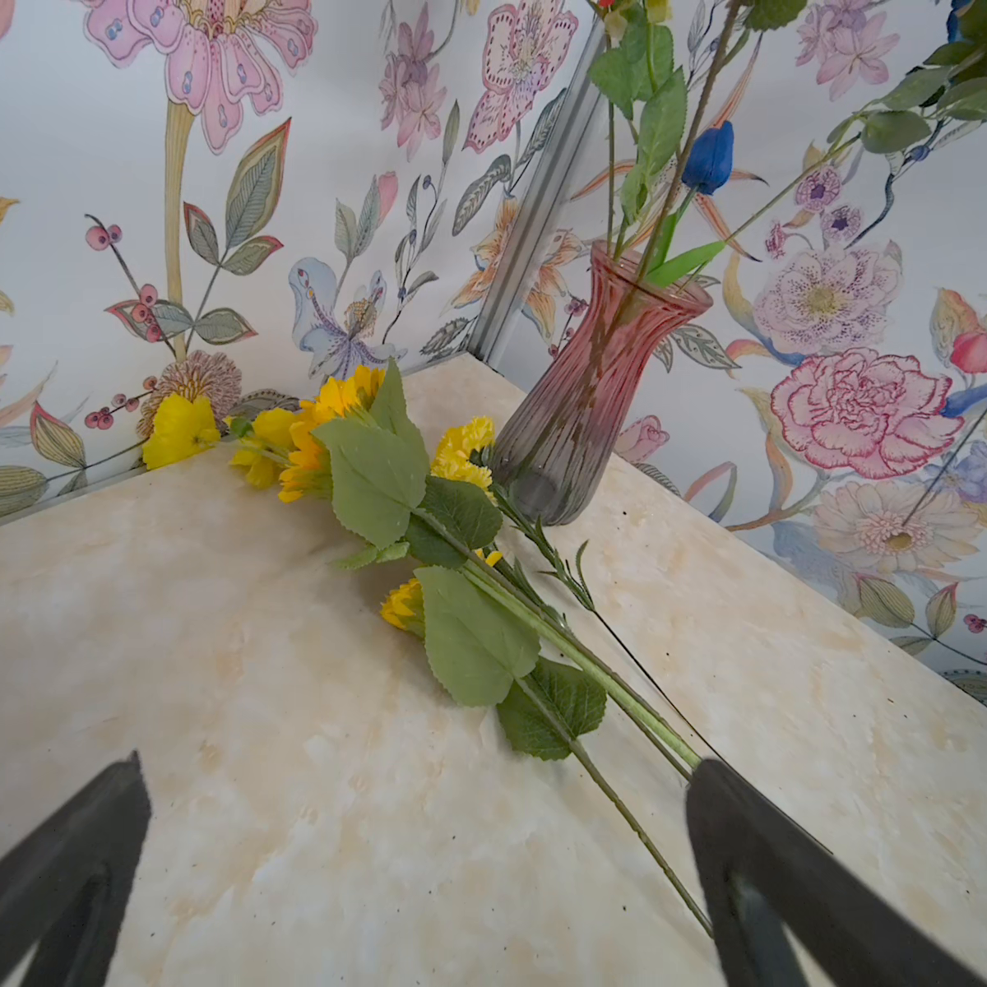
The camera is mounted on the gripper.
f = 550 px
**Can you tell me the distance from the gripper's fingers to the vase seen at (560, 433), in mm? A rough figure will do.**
406 mm

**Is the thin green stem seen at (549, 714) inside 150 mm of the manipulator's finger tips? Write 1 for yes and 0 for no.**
0

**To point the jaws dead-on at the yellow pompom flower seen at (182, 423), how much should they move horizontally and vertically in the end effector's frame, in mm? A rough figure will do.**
179 mm to the left; 65 mm down

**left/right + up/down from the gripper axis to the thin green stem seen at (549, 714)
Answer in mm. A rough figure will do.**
79 mm to the right; 179 mm down

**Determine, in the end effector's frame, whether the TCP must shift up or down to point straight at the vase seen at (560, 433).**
down

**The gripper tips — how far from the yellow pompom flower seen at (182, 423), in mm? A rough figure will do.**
381 mm

